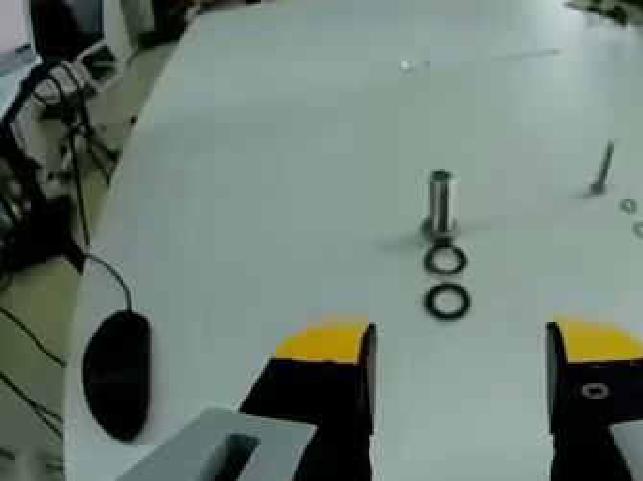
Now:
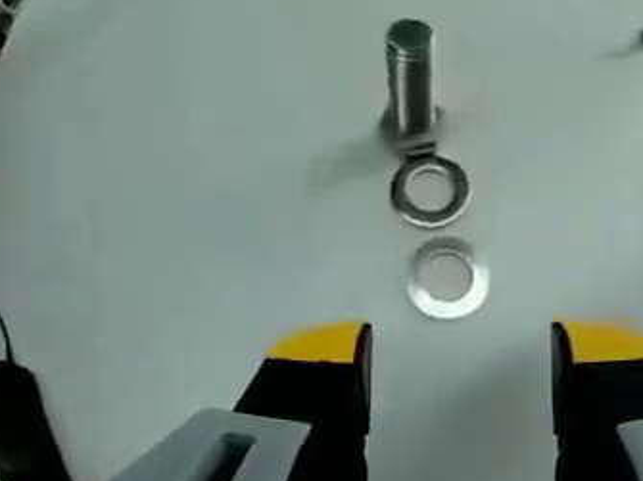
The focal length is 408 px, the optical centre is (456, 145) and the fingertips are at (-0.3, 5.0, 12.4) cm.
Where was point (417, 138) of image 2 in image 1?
[441, 234]
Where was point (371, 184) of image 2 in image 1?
[413, 256]
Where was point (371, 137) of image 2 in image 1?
[416, 231]
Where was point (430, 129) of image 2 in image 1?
[448, 230]
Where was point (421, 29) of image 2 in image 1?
[448, 175]
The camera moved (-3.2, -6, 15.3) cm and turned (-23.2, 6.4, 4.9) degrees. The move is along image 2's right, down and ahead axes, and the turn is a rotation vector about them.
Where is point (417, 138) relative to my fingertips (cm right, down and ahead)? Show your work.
Match in image 1: (441, 234)
Lens distortion: small
Without the rotation = (441, 234) rotated by (23.2, -6.4, -4.9) degrees = (395, 70)
Shift in y = 70 − 138 = -68 px
Pixels from centre = 70 − 145 = -75 px
Depth = (focal length × move down − pixels from centre × move ahead) ÷ shift = (408 × (-6) − (-75) × 15.3) ÷ (-68) = (-2448 − (-1147.5)) ÷ (-68) = -1300.5 ÷ (-68) = 19.1 cm
Right of the camera = (x − centre x) × depth ÷ focal length = (417 − 456) × 19.1 ÷ 408 = -1.8 cm
Down from the camera = (y − centre y) × depth ÷ focal length = (138 − 145) × 19.1 ÷ 408 = -0.3 cm
From the fingertips = (right, down, depth) − fingertips = (-1.8, -0.3, 19.1) − (-0.3, 5.0, 12.4) = (-1.5, -5.3, 6.7) cm
Between the fingers? no
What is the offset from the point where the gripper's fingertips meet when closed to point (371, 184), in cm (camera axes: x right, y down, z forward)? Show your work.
Match in image 1: (413, 256)
Lens distortion: small
Without the rotation = (413, 256) rotated by (23.2, -6.4, -4.9) degrees = (370, 93)
Shift in y = 93 − 184 = -91 px
Pixels from centre = 93 − 145 = -52 px
Depth = (focal length × move down − pixels from centre × move ahead) ÷ shift = (408 × (-6) − (-52) × 15.3) ÷ (-91) = (-2448 − (-795.6)) ÷ (-91) = -1652.4 ÷ (-91) = 18.2 cm
Right of the camera = (x − centre x) × depth ÷ focal length = (371 − 456) × 18.2 ÷ 408 = -3.8 cm
Down from the camera = (y − centre y) × depth ÷ focal length = (184 − 145) × 18.2 ÷ 408 = 1.7 cm
From the fingertips = (right, down, depth) − fingertips = (-3.8, 1.7, 18.2) − (-0.3, 5.0, 12.4) = (-3.5, -3.3, 5.8) cm
Between the fingers? no
